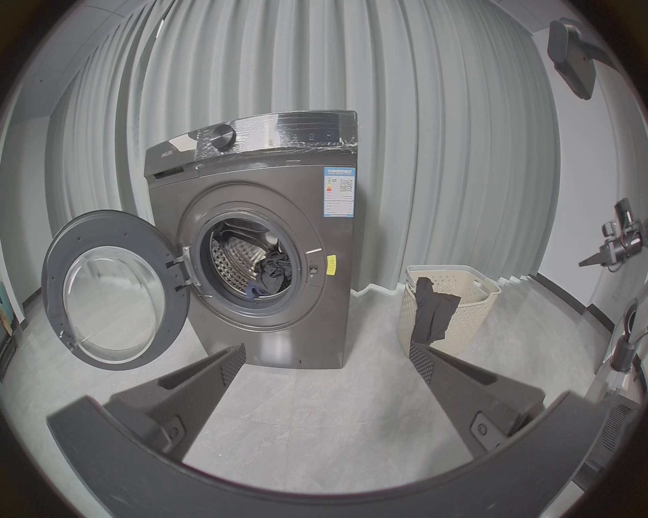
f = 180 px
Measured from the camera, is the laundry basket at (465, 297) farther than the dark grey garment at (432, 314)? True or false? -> true
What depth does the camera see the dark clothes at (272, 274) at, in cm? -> approx. 61.6 centimetres
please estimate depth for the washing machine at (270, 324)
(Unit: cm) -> approx. 53.7 centimetres
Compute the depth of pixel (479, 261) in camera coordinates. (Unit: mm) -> approx. 1112 millimetres
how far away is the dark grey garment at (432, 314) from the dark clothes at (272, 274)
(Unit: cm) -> approx. 56.5 centimetres
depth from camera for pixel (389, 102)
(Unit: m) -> approx. 0.729 metres
